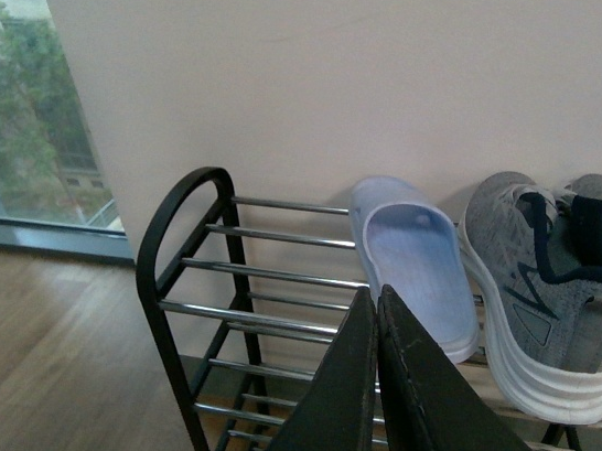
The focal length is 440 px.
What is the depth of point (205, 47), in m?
0.48
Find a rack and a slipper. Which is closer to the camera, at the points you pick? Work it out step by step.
Rack: pixel (260, 401), depth ≈ 70.2 cm
Slipper: pixel (405, 238), depth ≈ 44.1 cm
Depths: 44.1 < 70.2
Answer: slipper
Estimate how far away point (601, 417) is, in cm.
28.8
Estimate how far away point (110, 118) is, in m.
0.55
